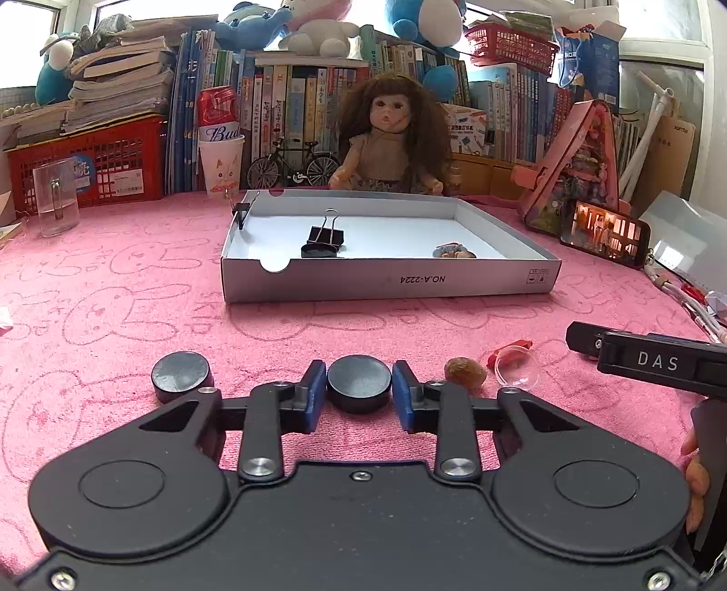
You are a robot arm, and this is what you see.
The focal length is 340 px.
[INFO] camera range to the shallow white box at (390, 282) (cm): 25.1
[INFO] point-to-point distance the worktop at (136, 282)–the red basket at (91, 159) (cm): 41.3
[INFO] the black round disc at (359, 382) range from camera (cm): 15.6
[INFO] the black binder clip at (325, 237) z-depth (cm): 33.7
